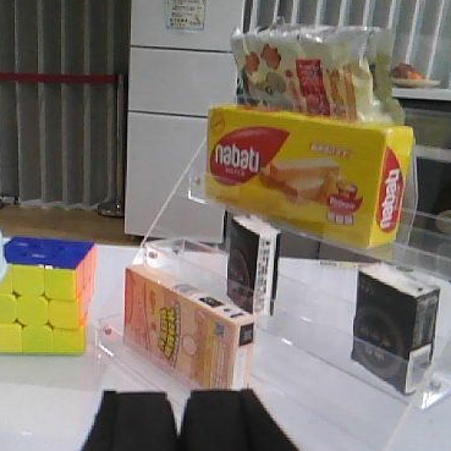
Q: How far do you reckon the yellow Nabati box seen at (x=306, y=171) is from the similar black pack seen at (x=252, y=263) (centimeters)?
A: about 8.9 cm
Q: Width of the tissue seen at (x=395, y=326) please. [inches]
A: about 2.1 in
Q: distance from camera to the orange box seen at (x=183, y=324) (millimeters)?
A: about 521 mm
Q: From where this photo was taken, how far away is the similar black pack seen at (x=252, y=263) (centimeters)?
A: about 49.9 cm
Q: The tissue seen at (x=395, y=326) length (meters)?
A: about 0.078 m
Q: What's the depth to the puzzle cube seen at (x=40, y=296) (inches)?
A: about 22.2 in
